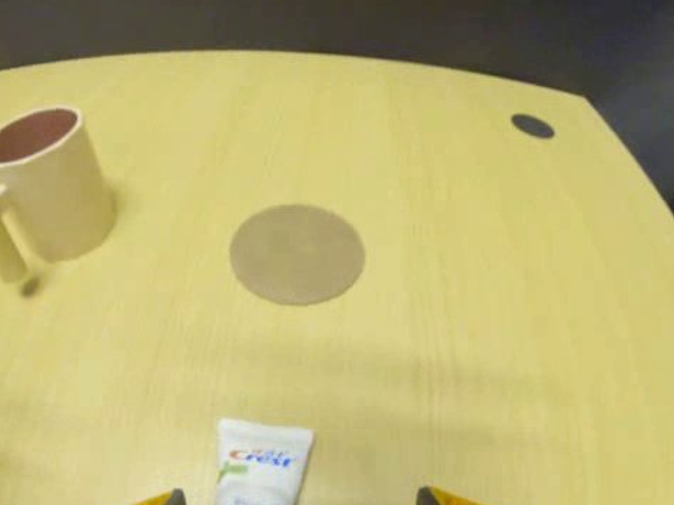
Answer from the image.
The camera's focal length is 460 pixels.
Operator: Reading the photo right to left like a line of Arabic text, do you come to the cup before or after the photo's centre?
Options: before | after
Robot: after
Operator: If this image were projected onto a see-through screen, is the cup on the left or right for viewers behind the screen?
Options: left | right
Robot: right
